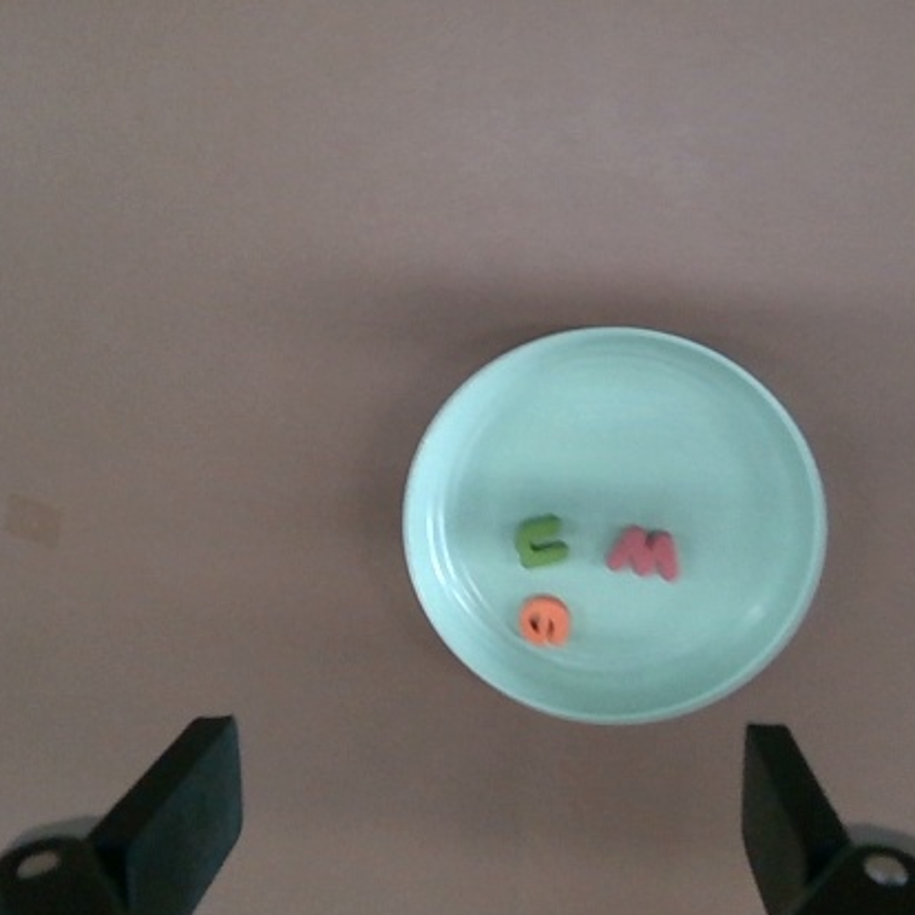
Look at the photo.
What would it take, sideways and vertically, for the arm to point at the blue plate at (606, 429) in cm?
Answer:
right 3.8 cm / up 2.9 cm
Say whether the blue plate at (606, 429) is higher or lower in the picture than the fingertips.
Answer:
higher
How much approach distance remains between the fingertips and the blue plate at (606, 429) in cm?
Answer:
25.6 cm
